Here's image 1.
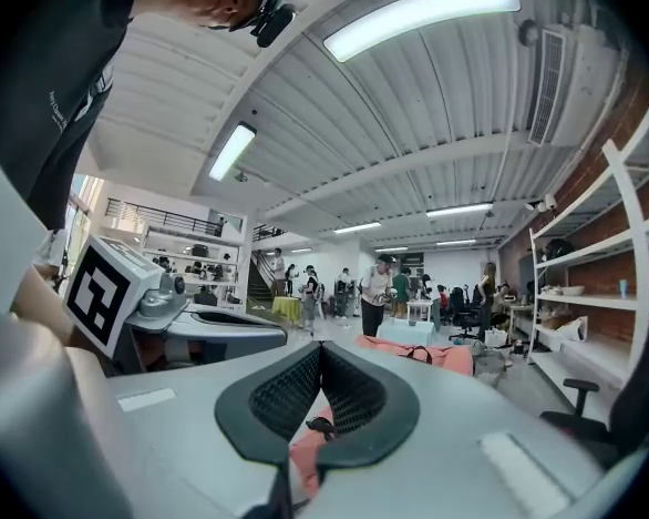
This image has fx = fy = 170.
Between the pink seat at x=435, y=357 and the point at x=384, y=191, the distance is 3.01 m.
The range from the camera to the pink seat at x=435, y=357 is 0.70 m.
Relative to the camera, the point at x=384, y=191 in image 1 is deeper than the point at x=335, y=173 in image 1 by 0.41 m.
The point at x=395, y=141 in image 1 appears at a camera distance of 1.78 m.
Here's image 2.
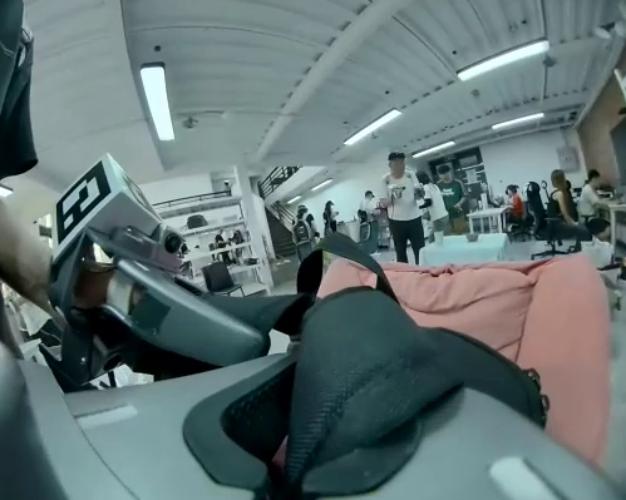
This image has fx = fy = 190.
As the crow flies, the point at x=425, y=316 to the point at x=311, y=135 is 4.04 m.
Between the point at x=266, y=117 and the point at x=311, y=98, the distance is 0.77 m.
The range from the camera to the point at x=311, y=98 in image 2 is 2.41 m.
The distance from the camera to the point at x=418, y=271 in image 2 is 0.43 m.
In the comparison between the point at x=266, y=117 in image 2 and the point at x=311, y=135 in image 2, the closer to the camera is the point at x=266, y=117 in image 2.
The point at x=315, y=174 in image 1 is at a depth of 2.65 m.
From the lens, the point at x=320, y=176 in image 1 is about 2.72 m away.
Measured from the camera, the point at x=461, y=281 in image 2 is 0.33 m away.
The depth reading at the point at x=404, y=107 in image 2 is 2.89 m.
